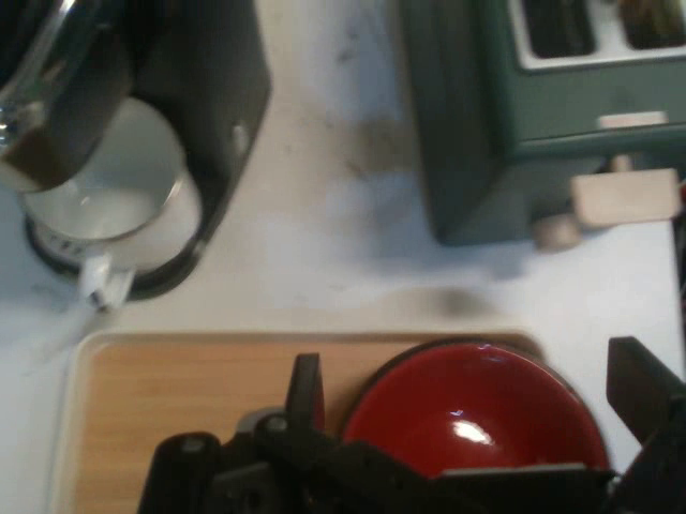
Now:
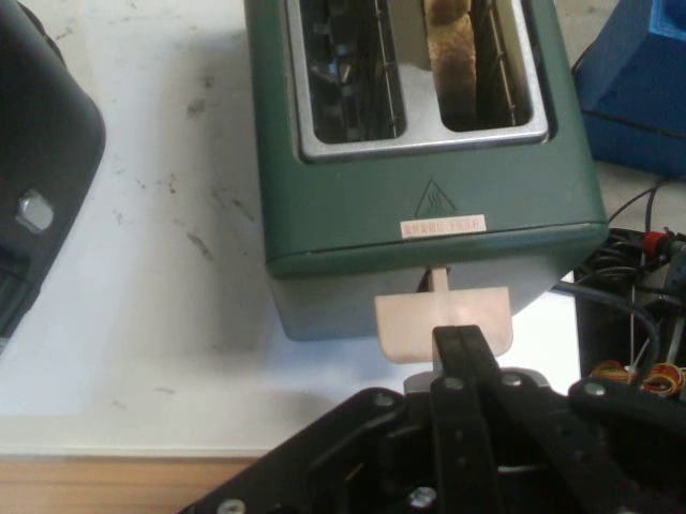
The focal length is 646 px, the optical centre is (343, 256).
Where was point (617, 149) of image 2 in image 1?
hidden
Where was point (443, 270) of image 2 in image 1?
[625, 156]
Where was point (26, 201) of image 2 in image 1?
[236, 129]
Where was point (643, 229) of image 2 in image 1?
hidden
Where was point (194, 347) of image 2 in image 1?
[358, 253]
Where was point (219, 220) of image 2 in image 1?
[370, 150]
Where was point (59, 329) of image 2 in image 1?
[247, 237]
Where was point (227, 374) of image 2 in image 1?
[387, 274]
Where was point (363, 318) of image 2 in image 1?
[521, 217]
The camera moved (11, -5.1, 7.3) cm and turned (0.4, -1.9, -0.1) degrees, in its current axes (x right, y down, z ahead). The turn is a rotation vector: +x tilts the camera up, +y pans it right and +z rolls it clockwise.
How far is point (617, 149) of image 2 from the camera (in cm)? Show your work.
Match in image 1: hidden, so can't triangulate
Estimated depth ≈ 101.1 cm
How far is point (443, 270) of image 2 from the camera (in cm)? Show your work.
Match in image 1: (625, 156)
Lens distortion: small
With the camera's turn undone = (625, 156) rotated by (-0.4, 1.9, 0.1) degrees = (651, 160)
Parallax in x = 651 - 443 = 208 px
Pixels from centre = 651 - 343 = 308 px
Depth = (focal length * move right - pixels from centre * move ahead) / parallax = (646 * 11 - 308 * 7.3) / 208 = (7106 - 2248.4) / 208 = 4857.6 / 208 = 23.4 cm
